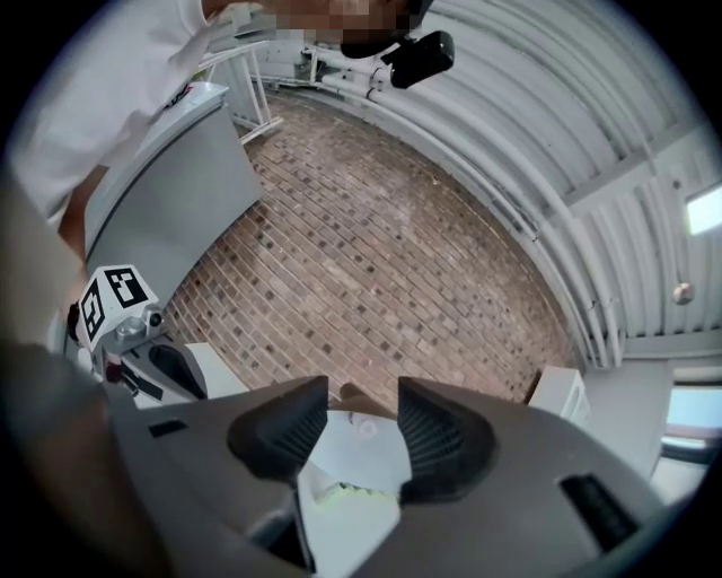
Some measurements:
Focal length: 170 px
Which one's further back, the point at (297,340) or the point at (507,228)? the point at (507,228)
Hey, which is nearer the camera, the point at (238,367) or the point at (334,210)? the point at (238,367)
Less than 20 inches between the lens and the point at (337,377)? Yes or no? no
